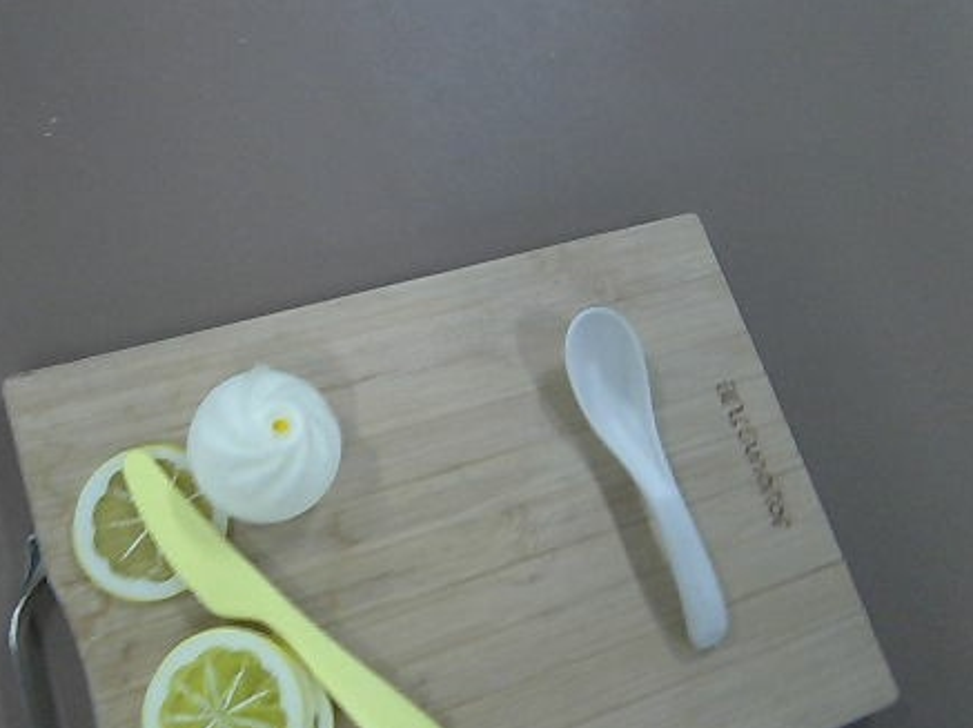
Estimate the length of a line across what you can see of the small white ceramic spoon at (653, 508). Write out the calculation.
Actual size ≈ 15.2 cm
Opposite edges: (588, 310), (700, 648)
Size in pixels = sqrt((700 - 588)^2 + (648 - 310)^2) = 356 px
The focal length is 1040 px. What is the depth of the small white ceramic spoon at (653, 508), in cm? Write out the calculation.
Distance from the camera = focal length * actual size / size in pixels = 1040 * 15.2 / 356 = 44.4 cm
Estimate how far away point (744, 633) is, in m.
0.452
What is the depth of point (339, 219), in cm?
48.3
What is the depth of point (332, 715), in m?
0.393
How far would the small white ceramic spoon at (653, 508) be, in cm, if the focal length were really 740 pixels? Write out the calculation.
Distance from the camera = focal length * actual size / size in pixels = 740 * 15.2 / 356 = 31.6 cm
